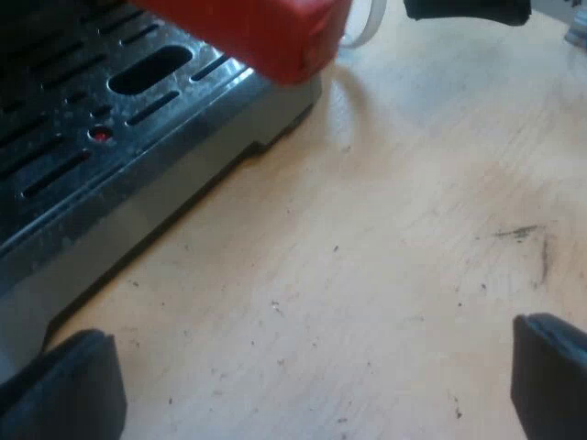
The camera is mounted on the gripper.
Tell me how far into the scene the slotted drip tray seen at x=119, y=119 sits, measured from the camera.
0.260 m.
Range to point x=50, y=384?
0.094 m.
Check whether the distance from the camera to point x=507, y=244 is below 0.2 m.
No.
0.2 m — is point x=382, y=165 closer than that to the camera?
No.
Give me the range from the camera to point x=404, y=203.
0.336 m.
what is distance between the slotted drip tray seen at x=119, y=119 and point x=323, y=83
0.183 m.
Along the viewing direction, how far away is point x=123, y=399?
0.123 m.
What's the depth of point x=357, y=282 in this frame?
0.290 m.
